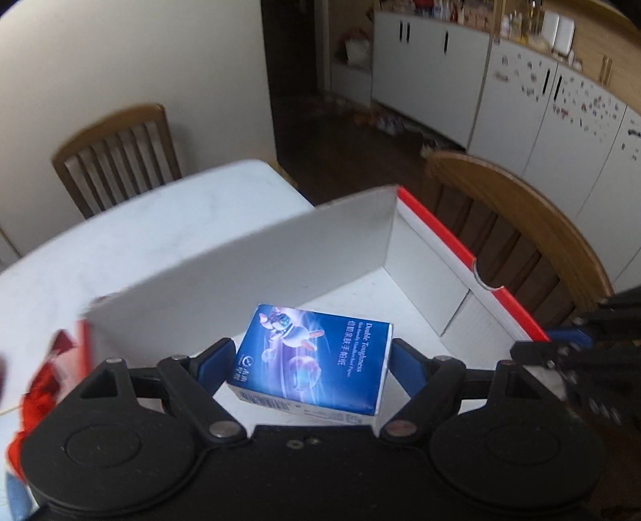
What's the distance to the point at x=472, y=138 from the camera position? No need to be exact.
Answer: Estimated at 155 centimeters.
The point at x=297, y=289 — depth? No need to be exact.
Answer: 29 centimeters, roughly.
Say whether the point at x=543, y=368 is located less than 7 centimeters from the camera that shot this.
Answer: No.
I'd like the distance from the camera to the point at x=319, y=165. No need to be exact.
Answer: Estimated at 182 centimeters.
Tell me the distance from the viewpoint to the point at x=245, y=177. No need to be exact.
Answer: Looks like 45 centimeters.
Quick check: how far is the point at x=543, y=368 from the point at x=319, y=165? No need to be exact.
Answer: Around 184 centimeters, point to point.
